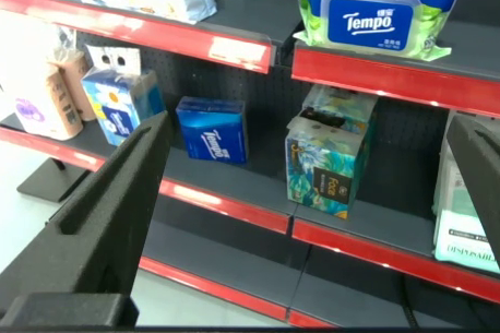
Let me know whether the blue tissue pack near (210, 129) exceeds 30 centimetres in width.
No.
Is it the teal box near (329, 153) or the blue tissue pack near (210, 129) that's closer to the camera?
The teal box.
